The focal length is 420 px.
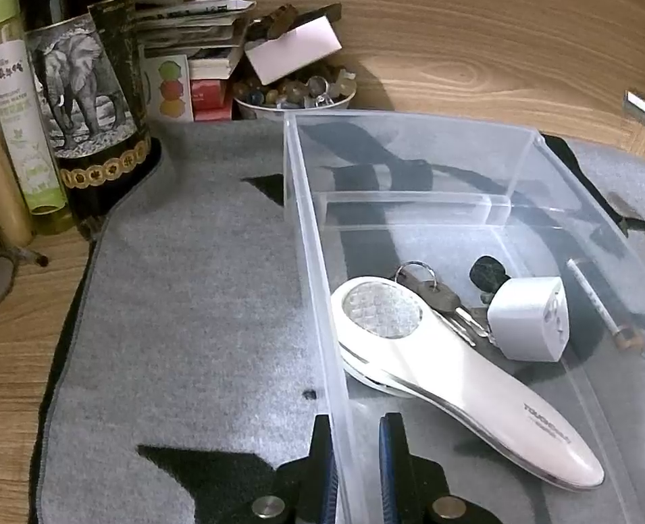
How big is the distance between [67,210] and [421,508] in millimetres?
309

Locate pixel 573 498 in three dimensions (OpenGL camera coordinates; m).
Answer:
(0.116, -0.107, -0.143)

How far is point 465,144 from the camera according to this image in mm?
243

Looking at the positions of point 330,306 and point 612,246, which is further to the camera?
point 612,246

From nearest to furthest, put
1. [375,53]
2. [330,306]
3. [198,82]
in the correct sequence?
[330,306] < [198,82] < [375,53]

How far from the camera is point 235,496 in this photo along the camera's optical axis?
14.6 centimetres

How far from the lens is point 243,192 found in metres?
0.29

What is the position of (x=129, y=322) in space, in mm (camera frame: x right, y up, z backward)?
(-107, -30, -210)

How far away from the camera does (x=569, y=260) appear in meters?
0.21

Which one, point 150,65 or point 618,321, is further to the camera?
point 150,65

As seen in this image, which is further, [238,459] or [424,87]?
[424,87]

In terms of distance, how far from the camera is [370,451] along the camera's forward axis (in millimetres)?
161

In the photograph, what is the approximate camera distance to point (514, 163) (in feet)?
0.83

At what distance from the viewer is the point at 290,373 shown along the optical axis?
0.19 m

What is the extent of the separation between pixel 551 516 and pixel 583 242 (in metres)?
0.14

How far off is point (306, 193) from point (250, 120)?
179mm

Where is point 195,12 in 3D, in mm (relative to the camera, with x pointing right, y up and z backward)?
(-96, 186, -256)

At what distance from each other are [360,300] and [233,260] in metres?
0.10

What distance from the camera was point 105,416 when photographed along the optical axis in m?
0.17

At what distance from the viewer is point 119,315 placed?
0.21 m

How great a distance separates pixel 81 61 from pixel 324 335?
20.2cm

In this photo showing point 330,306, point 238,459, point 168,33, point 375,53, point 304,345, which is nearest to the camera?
point 330,306

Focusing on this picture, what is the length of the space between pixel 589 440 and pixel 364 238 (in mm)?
180
